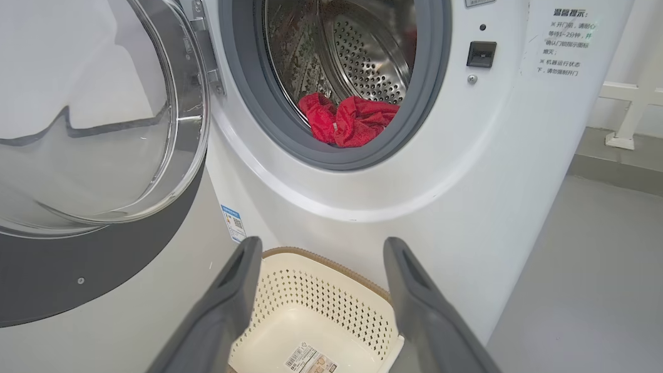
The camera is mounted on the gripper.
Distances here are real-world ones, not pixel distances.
Question: Next, the distance between the spot at [453, 228] and the spot at [434, 148]. A rough figure will do.
Answer: roughly 4 inches

Question: Quick one: depth of the spot at [140, 335]? A rough figure will do.
Answer: roughly 23 inches

Question: Taking depth into account, what's the distance between the spot at [140, 335] and the spot at [237, 61]? A rough figure will do.
Answer: roughly 22 inches

Question: Is the spot at [453, 228] farther from the camera than the spot at [612, 96], or is it the other way around?
Answer: the spot at [612, 96]

